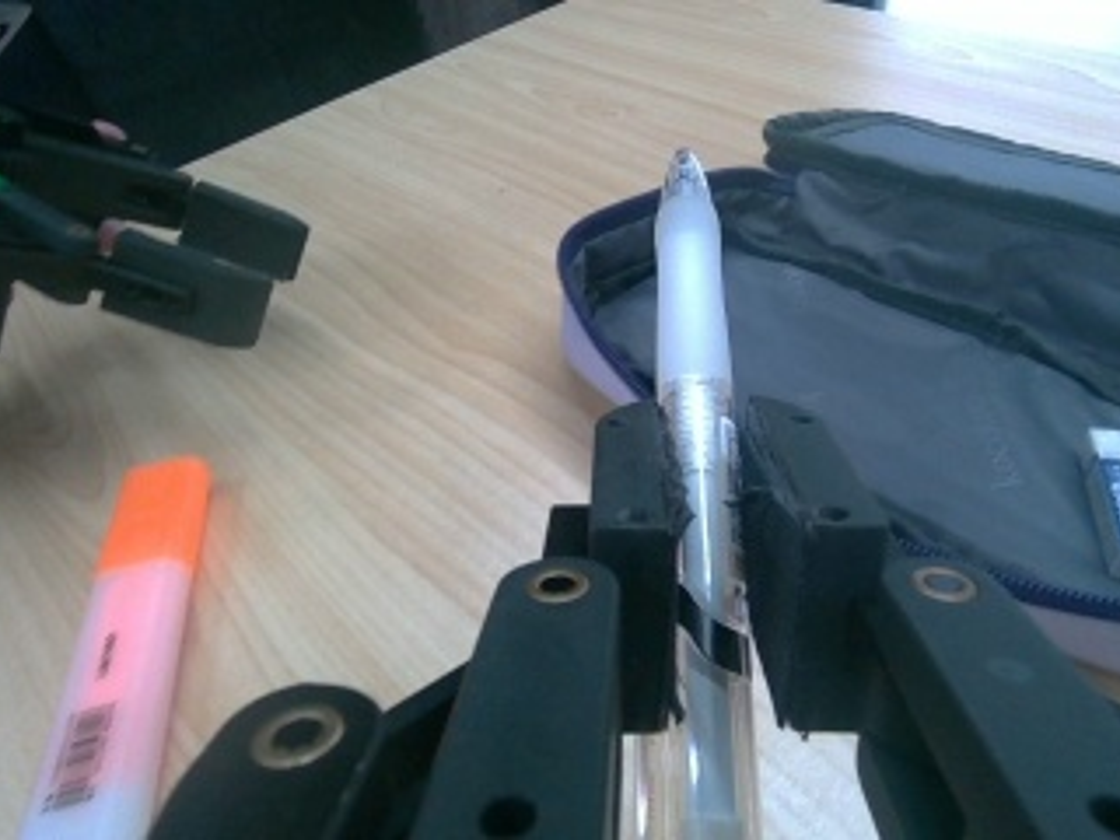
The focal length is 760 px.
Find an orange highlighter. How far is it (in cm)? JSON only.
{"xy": [106, 743], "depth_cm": 17.4}
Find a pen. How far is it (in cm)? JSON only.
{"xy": [708, 782], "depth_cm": 7.3}
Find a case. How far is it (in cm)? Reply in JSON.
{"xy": [1002, 295], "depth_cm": 25.6}
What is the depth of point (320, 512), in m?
0.24
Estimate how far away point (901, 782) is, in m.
0.07
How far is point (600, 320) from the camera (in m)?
0.27
